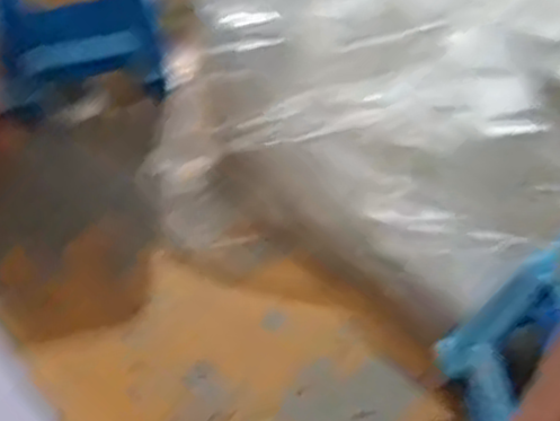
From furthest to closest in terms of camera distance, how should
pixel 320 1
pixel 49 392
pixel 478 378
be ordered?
pixel 320 1, pixel 49 392, pixel 478 378

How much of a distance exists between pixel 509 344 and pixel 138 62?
1032 millimetres

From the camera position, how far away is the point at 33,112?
1928 mm

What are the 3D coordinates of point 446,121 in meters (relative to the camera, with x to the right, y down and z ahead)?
(0.305, -0.164, 1.628)

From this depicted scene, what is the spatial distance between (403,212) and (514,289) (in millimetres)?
306

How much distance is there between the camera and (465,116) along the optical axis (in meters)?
1.614

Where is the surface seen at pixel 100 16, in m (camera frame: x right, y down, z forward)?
(-0.390, -0.421, 1.869)

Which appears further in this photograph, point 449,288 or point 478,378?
point 449,288

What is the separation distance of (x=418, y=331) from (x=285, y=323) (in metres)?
0.259

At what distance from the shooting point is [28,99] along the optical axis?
6.305ft

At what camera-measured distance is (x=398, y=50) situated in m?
1.651

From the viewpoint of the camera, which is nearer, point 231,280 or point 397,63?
point 397,63

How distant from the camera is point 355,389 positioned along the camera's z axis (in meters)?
1.687

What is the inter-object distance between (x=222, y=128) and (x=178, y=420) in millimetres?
589

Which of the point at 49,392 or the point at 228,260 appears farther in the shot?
the point at 228,260

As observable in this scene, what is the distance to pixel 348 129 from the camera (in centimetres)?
168.2

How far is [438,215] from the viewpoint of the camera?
164.9 centimetres

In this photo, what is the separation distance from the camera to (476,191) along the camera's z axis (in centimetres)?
164.2

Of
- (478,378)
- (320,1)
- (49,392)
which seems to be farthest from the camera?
(320,1)

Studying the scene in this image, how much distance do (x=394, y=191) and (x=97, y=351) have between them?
2.137 feet

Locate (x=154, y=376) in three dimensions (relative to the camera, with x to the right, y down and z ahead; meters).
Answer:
(-0.241, 0.318, 1.698)

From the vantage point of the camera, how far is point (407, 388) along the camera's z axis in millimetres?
1686

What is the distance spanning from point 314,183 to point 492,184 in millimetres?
327
